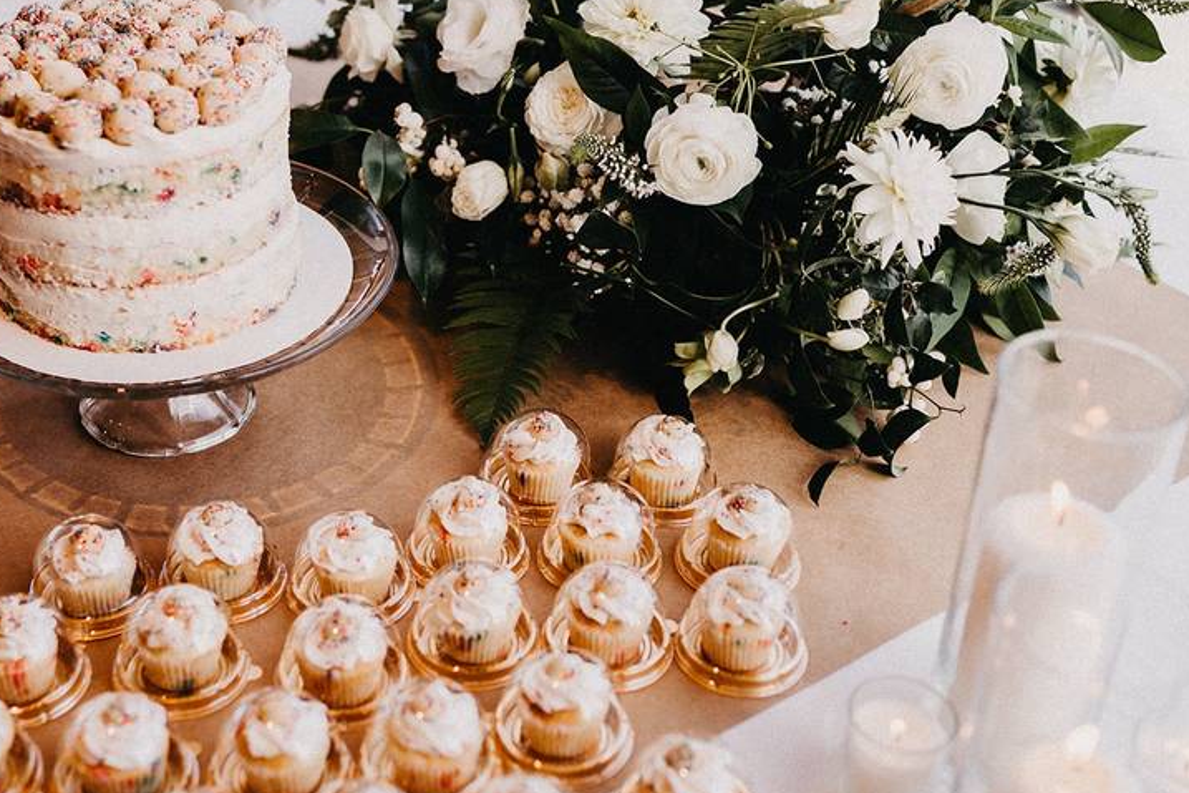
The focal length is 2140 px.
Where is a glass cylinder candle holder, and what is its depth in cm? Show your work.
Position in the image: (1062, 485)
Opposite edges: (962, 730), (1125, 342)
Apparent size = sqrt((1125 - 962)**2 + (730 - 342)**2) = 421 px
Actual size ~ 19.5 cm
Depth = focal length * actual size / apparent size = 2140 * 19.5 / 421 = 99.1 cm
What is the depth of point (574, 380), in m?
1.306
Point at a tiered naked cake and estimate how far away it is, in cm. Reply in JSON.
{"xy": [135, 171], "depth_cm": 111.4}
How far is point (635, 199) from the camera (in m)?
1.254
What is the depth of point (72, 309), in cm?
115.8
